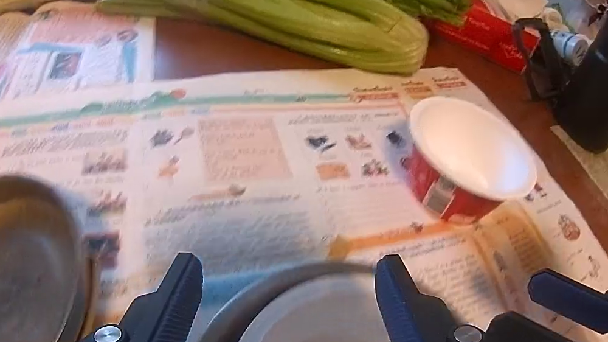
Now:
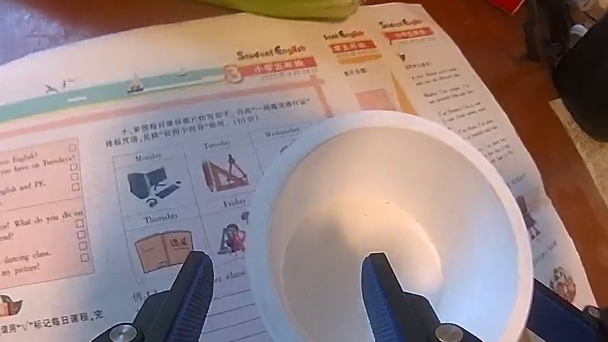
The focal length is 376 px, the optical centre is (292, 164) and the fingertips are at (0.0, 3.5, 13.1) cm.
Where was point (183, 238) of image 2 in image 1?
[342, 167]
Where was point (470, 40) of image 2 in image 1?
[492, 90]
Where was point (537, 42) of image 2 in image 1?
[534, 85]
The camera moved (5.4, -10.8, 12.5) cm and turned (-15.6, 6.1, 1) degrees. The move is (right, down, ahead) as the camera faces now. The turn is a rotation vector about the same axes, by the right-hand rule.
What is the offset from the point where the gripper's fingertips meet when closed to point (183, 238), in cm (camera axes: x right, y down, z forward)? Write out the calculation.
In image 1: (342, 167)
Lens distortion: small
With the camera's turn undone = (342, 167) rotated by (15.6, -6.1, -1) degrees = (302, 62)
Parallax in y = 62 − 238 = -176 px
Pixels from centre = 62 − 164 = -102 px
Depth = (focal length × move down − pixels from centre × move ahead) ÷ parallax = (376 × (-10.8) − (-102) × 12.5) ÷ (-176) = (-4060.8 − (-1275)) ÷ (-176) = -2785.8 ÷ (-176) = 15.8 cm
Right of the camera ≈ -4.8 cm
Down from the camera ≈ 3.2 cm
Offset = (right, down, depth) − fingertips = (-4.8, 3.2, 15.8) − (0.0, 3.5, 13.1) = (-4.8, -0.3, 2.7) cm
Between the fingers? no
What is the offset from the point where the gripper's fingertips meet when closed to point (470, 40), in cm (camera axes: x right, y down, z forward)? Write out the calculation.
In image 1: (492, 90)
Lens distortion: significant, but it mostly cancels in the depth
With the camera's turn undone = (492, 90) rotated by (15.6, -6.1, -1) degrees = (457, -22)
Parallax in y = -22 − 40 = -62 px
Pixels from centre = -22 − 164 = -186 px
Depth = (focal length × move down − pixels from centre × move ahead) ÷ parallax = (376 × (-10.8) − (-186) × 12.5) ÷ (-62) = (-4060.8 − (-2325)) ÷ (-62) = -1735.8 ÷ (-62) = 28.0 cm
Right of the camera ≈ 14.9 cm
Down from the camera ≈ -10.5 cm
Offset = (right, down, depth) − fingertips = (14.9, -10.5, 28.0) − (0.0, 3.5, 13.1) = (14.9, -14.0, 14.9) cm
Between the fingers? no
